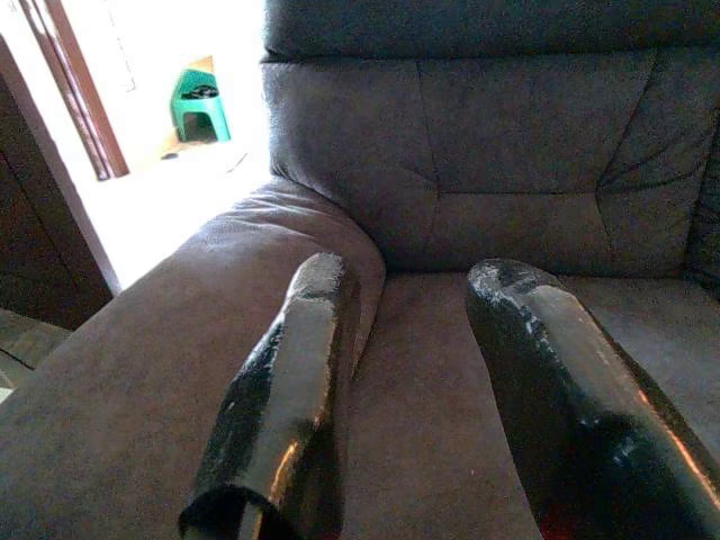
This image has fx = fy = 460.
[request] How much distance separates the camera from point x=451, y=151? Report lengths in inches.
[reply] 26.0
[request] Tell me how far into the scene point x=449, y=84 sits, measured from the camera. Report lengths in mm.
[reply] 650
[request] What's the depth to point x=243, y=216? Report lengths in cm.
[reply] 64.7
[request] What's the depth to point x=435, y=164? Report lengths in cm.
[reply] 66.9
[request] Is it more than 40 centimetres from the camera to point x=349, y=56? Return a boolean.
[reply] true
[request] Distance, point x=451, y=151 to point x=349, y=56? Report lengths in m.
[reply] 0.211
